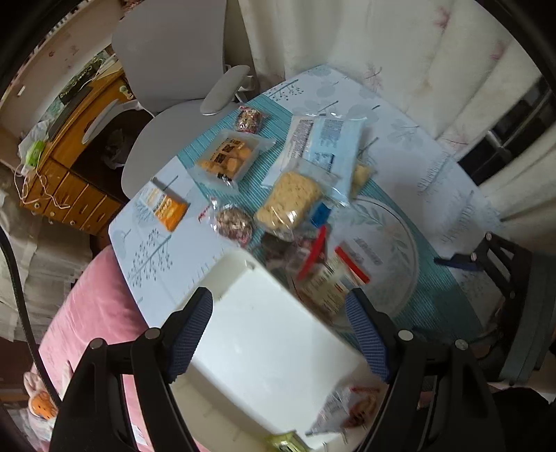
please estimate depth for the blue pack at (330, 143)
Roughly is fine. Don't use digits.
Twenty-eight centimetres.

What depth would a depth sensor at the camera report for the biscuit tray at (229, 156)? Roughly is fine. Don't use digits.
Thirty-one centimetres.

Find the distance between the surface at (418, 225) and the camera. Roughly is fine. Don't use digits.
Twenty-nine centimetres.

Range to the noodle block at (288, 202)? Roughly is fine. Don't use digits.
Twenty-six centimetres.

